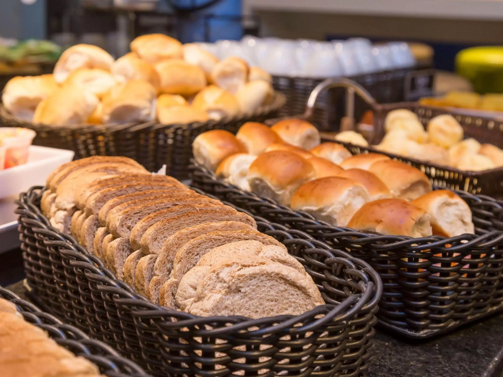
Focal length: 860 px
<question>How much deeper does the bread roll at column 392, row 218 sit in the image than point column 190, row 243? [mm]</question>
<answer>121 mm.</answer>
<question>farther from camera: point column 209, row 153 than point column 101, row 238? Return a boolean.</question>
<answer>True</answer>
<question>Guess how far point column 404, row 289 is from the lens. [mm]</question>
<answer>816 mm.</answer>
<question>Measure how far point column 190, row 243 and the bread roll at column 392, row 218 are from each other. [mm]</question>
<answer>225 mm.</answer>
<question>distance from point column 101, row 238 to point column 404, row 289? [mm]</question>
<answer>291 mm.</answer>
